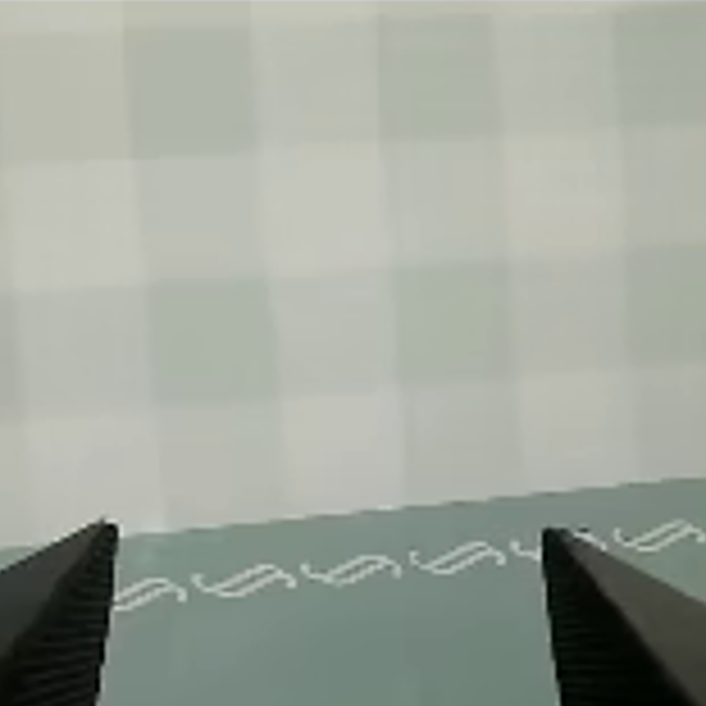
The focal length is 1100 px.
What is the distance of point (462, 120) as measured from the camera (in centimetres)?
35.3

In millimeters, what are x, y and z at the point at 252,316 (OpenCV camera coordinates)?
(-31, -11, 345)

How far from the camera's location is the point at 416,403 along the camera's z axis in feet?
1.157

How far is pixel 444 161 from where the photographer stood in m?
0.352

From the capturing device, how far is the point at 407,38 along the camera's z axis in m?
0.350

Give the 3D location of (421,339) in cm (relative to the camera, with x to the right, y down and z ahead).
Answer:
(2.2, -0.4, 35.3)

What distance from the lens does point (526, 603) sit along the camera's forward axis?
1.174ft

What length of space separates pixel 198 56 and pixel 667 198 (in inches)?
6.22

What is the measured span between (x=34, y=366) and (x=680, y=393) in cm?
21.0

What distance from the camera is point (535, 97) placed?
356mm

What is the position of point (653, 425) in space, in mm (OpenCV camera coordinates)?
(100, 24, 364)

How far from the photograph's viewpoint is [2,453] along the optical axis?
0.334m

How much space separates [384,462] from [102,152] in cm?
13.1

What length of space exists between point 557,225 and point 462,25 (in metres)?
0.071

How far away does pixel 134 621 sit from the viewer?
340 millimetres

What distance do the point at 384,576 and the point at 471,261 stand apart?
4.14 inches

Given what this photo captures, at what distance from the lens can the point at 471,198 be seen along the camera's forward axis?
35.4 cm

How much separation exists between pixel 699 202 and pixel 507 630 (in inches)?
6.10
